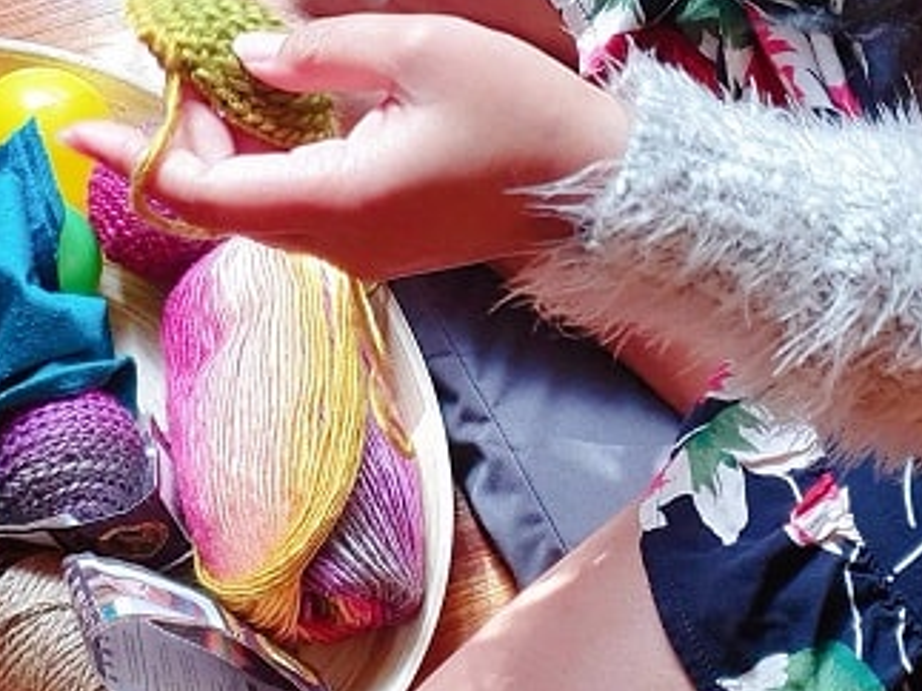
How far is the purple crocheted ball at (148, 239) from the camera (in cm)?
100.9
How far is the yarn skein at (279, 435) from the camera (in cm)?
94.0
